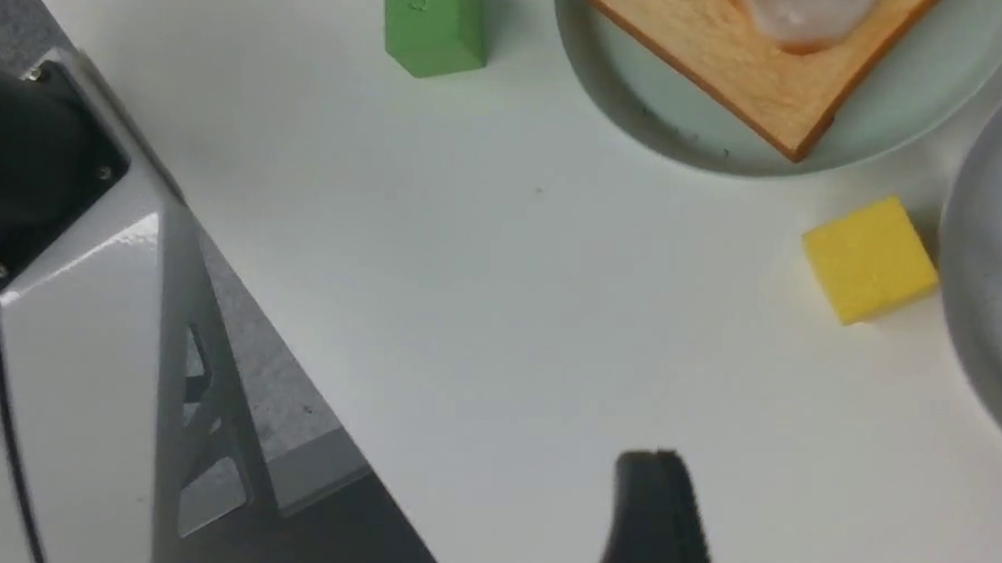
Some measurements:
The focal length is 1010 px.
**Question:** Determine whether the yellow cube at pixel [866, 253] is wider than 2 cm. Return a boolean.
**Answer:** True

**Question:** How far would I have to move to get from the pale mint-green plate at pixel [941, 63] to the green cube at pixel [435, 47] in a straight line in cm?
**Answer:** 20.1 cm

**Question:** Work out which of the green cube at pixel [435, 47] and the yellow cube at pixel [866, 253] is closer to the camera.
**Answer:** The yellow cube

